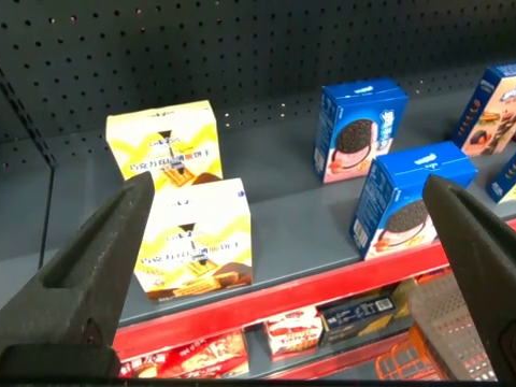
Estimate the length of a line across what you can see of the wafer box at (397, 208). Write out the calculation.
Real size: about 16.5 cm
Opposite edges: (366, 258), (440, 143)
Size in the image = sqrt((440 - 366)^2 + (258 - 143)^2) = 137 px
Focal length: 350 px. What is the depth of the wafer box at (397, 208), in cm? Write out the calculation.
Distance = focal length * real size / size in the image = 350 * 16.5 / 137 = 42.2 cm
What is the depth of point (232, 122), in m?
0.649
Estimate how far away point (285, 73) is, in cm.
60.6
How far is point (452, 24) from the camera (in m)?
0.633
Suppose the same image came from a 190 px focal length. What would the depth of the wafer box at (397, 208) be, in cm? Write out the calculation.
Distance = focal length * real size / size in the image = 190 * 16.5 / 137 = 22.9 cm
